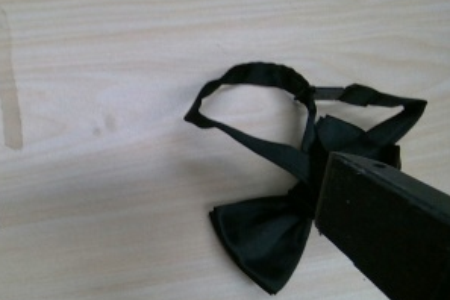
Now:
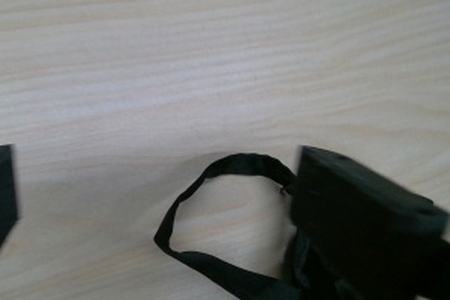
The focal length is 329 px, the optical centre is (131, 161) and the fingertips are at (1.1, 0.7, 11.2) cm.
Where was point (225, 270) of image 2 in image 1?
[250, 140]
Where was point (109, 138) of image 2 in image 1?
[147, 48]
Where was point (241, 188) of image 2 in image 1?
[258, 97]
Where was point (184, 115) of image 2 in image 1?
[212, 35]
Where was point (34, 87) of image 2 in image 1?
[86, 4]
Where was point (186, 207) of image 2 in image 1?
[210, 105]
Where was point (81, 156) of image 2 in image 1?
[122, 60]
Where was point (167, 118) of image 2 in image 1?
[197, 36]
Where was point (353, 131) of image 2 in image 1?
[361, 58]
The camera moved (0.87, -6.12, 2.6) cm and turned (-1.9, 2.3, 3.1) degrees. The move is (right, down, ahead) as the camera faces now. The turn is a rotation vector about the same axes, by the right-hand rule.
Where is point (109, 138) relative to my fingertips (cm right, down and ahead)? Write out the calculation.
In image 1: (147, 48)
Lens distortion: small
Corrected for the turn = (147, 48) rotated by (1.9, -2.3, -3.1) degrees = (127, 35)
Disparity in y = 35 − 138 = -103 px
Pixels from centre = 35 − 161 = -126 px
Depth = (focal length × move down − pixels from centre × move ahead) ÷ disparity = (329 × (-6.12) − (-126) × 2.6) ÷ (-103) = (-2013.48 − (-327.6)) ÷ (-103) = -1685.88 ÷ (-103) = 16.4 cm
Right of the camera = (x − centre x) × depth ÷ focal length = (109 − 131) × 16.4 ÷ 329 = -1.1 cm
Down from the camera = (y − centre y) × depth ÷ focal length = (138 − 161) × 16.4 ÷ 329 = -1.1 cm
From the fingertips = (right, down, depth) − fingertips = (-1.1, -1.1, 16.4) − (1.1, 0.7, 11.2) = (-2.2, -1.8, 5.2) cm
Would closing now pinch that exact spot? no
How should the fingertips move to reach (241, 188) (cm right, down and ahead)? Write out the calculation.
In image 1: (258, 97)
Lens distortion: small
Corrected for the turn = (258, 97) rotated by (1.9, -2.3, -3.1) degrees = (240, 80)
Disparity in y = 80 − 188 = -108 px
Pixels from centre = 80 − 161 = -81 px
Depth = (focal length × move down − pixels from centre × move ahead) ÷ disparity = (329 × (-6.12) − (-81) × 2.6) ÷ (-108) = (-2013.48 − (-210.6)) ÷ (-108) = -1802.88 ÷ (-108) = 16.7 cm
Right of the camera = (x − centre x) × depth ÷ focal length = (241 − 131) × 16.7 ÷ 329 = 5.6 cm
Down from the camera = (y − centre y) × depth ÷ focal length = (188 − 161) × 16.7 ÷ 329 = 1.4 cm
From the fingertips = (right, down, depth) − fingertips = (5.6, 1.4, 16.7) − (1.1, 0.7, 11.2) = (4.5, 0.7, 5.5) cm
Would closing now pinch that exact spot? no
